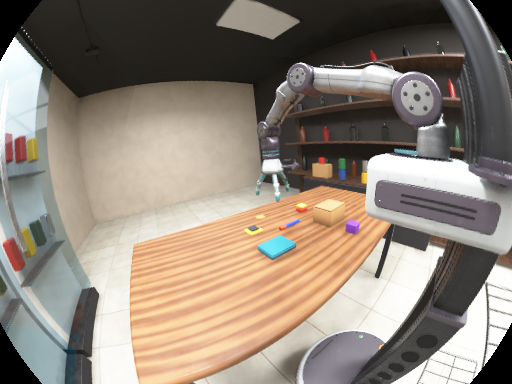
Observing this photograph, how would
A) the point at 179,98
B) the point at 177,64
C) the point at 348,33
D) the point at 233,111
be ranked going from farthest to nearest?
the point at 233,111 > the point at 179,98 > the point at 177,64 > the point at 348,33

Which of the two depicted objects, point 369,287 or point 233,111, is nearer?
point 369,287

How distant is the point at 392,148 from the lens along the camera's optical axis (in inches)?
72.01

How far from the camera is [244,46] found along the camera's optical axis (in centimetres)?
254.4

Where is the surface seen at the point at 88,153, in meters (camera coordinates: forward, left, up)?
(2.710, 4.049, 0.931)

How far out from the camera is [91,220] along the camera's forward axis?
2800mm

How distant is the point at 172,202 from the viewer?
4.20 metres

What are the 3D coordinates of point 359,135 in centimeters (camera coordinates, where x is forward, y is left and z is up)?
(222.3, -158.1, 86.3)

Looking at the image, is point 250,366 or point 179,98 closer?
point 250,366

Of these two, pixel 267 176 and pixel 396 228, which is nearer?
pixel 396 228

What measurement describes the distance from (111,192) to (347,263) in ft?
15.56

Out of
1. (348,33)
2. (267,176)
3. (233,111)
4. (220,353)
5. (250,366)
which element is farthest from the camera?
(267,176)

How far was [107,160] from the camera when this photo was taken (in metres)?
3.05

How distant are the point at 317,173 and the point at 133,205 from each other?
4.22 m

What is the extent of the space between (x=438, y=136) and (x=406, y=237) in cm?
206.3

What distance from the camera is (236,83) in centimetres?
456.3

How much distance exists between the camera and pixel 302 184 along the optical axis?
11.313 ft

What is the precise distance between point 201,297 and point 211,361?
0.778 feet

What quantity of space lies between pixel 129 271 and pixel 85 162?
129.88 inches

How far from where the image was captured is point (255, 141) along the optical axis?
5302mm

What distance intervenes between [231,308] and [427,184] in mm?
538

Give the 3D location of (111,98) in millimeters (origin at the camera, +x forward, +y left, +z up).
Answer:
(2762, 3565, 2307)

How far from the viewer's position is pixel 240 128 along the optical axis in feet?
16.20
